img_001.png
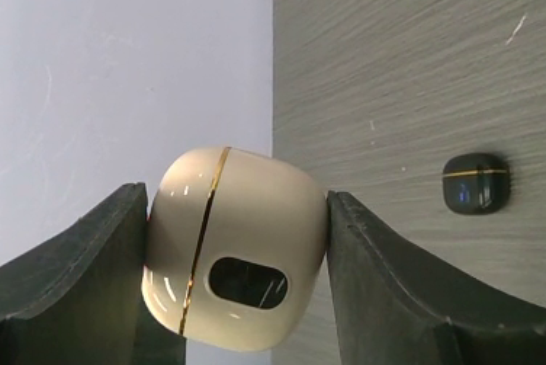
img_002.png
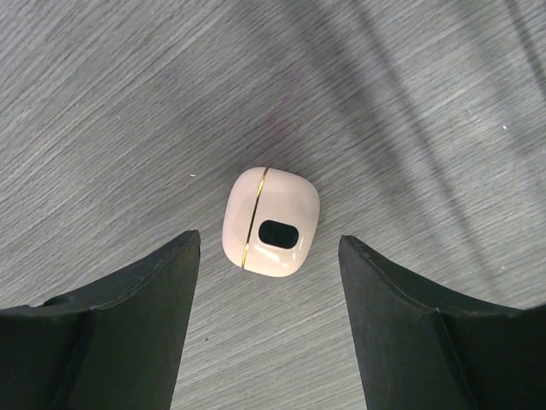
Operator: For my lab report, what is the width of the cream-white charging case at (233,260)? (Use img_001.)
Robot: From the image, the width of the cream-white charging case at (233,260) is estimated at 1.6 in.
